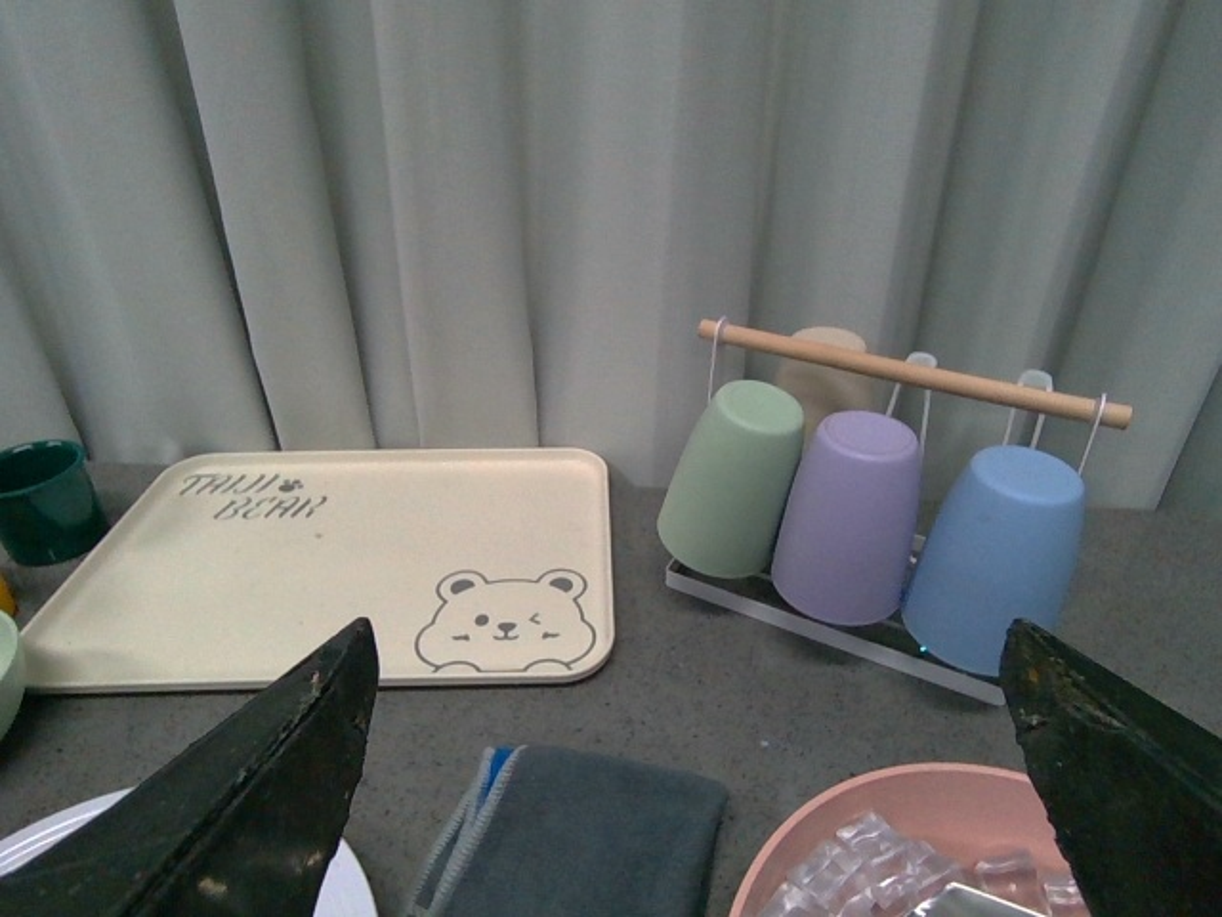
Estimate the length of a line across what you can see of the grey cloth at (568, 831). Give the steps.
True size ≈ 13.3 cm
Endpoints: (442, 831), (718, 831)
Size in the image = 718 - 442 = 276 px
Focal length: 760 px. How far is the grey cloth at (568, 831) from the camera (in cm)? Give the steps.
Distance = focal length * true size / size in the image = 760 * 13.3 / 276 = 36.6 cm
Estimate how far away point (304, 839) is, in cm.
8.1
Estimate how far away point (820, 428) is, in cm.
41.2
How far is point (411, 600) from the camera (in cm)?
52.2
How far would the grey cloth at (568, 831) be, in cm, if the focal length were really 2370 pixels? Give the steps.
Distance = focal length * true size / size in the image = 2370 * 13.3 / 276 = 114.2 cm
